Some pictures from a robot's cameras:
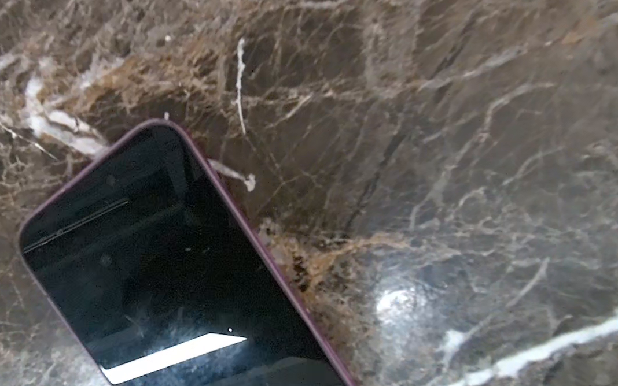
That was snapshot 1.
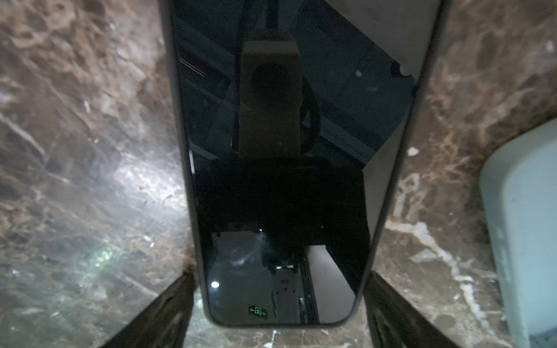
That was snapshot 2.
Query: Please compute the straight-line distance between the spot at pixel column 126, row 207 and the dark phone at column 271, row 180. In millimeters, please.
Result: Around 60 mm, point to point.
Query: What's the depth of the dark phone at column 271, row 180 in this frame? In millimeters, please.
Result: I'd estimate 77 mm.
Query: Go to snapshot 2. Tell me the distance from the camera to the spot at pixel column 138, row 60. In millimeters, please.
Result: That's 61 mm.
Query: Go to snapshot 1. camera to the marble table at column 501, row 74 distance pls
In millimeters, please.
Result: It's roughly 133 mm from the lens.
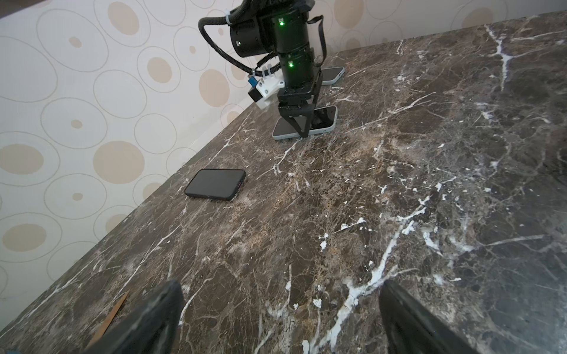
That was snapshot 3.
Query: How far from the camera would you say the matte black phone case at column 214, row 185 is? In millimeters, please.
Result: Maybe 430 mm.
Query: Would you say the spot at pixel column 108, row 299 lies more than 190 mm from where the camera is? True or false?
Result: True.
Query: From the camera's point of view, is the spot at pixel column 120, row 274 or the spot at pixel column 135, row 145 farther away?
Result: Farther: the spot at pixel column 135, row 145
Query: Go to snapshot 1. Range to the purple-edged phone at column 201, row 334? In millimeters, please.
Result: It's 123 mm away.
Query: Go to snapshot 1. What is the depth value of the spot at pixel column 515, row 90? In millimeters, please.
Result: I'd estimate 134 mm.
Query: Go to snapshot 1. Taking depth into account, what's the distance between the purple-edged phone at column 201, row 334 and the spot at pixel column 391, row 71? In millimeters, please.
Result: 99 mm or so.
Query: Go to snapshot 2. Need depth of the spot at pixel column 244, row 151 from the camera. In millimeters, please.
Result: It's roughly 73 mm from the lens.
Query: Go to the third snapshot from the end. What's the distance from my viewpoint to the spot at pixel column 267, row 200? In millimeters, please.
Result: It's roughly 130 mm from the lens.
